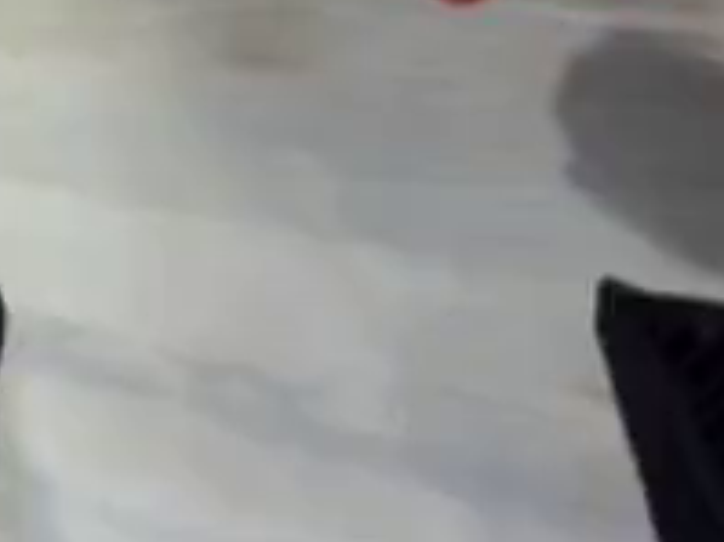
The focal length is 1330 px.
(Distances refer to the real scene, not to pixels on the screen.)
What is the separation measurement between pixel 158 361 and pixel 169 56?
10.1 cm

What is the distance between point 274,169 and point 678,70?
123 millimetres

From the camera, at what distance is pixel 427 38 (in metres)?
0.338

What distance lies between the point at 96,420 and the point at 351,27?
0.179 m

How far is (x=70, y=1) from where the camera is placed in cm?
40.8

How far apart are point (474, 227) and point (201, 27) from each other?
0.102m

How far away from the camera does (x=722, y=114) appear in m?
0.299

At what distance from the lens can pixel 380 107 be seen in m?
0.351

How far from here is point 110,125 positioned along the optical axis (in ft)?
1.352

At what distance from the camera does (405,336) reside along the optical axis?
367mm

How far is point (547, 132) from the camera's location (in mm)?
326

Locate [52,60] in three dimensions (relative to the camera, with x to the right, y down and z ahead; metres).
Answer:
(-0.100, -0.068, 0.420)

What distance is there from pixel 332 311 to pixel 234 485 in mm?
77

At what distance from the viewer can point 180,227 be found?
1.334ft

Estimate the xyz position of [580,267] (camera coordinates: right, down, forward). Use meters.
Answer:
(0.053, -0.001, 0.331)

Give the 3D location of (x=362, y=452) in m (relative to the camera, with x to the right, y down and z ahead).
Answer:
(-0.001, 0.052, 0.389)

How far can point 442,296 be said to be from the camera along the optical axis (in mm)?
357
